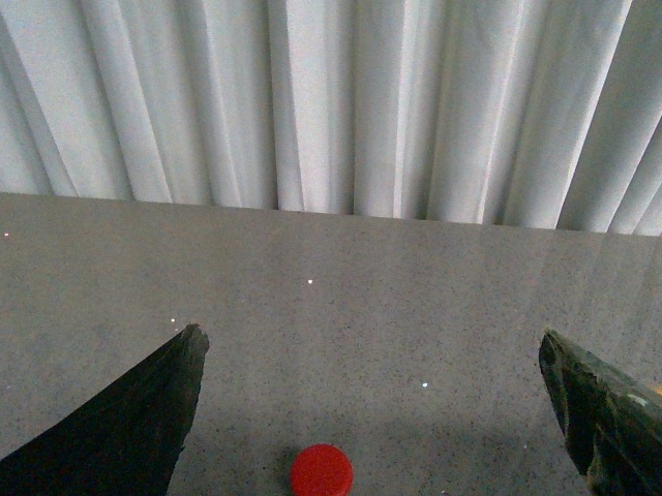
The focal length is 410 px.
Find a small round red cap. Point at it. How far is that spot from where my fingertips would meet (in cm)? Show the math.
Where the fingertips would meet: pixel (366, 341), depth ≈ 10.2 cm
Small round red cap: pixel (322, 472), depth ≈ 25.1 cm
Forward = object depth - fingertip depth = 25.1 - 10.2 = 14.9 cm
Right of the fingertips ≈ -1.4 cm
Down from the fingertips ≈ 11.3 cm
Total distance = √(forward² + right² + down²) = √(14.9² + (-1.4)² + 11.3²) = 18.8 cm
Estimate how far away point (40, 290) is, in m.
0.527
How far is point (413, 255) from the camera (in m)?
0.603
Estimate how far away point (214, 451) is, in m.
0.336
